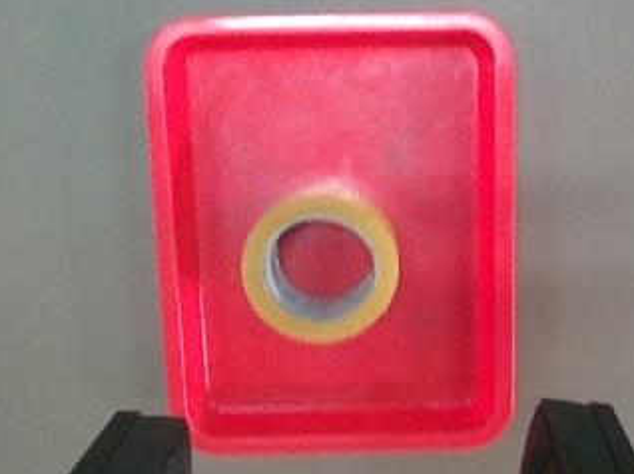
If a sorter got both items wrong, which would it have put in the 'large' bin: the red tray located at (333, 150) or the tape?
the tape
For a product photo, which of the tape or the red tray located at (333, 150) would need the bigger light tent?
the red tray
